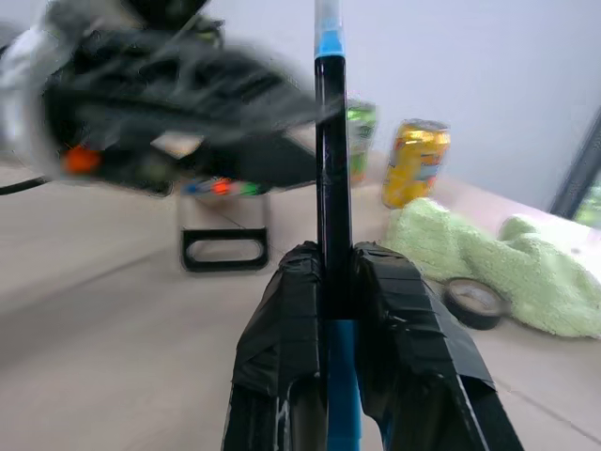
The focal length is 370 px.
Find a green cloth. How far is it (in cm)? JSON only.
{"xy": [554, 295], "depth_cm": 27.9}
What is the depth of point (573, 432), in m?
0.218
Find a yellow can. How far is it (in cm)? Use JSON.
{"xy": [423, 141], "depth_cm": 39.6}
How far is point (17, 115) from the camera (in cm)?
11.8
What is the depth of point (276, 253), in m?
0.340
